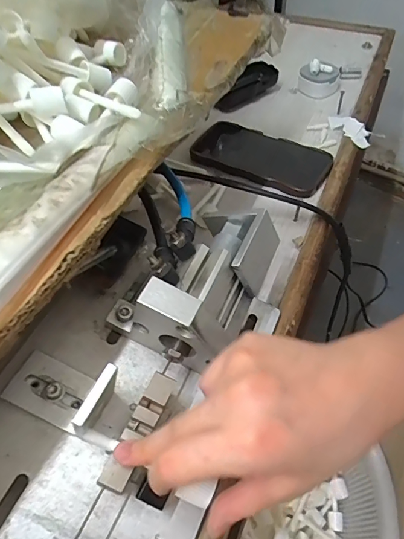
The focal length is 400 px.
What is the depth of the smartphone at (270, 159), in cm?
49.3
